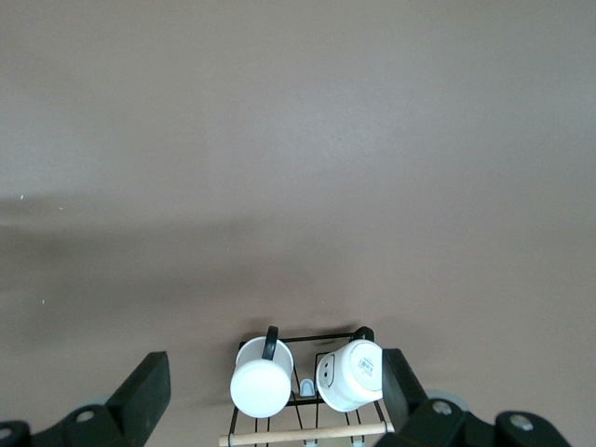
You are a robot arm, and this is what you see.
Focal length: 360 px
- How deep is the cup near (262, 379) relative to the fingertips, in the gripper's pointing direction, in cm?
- About 32.2 cm.
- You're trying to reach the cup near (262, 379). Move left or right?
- Left.
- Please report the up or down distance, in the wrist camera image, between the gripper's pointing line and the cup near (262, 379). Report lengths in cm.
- 19.7 cm down.
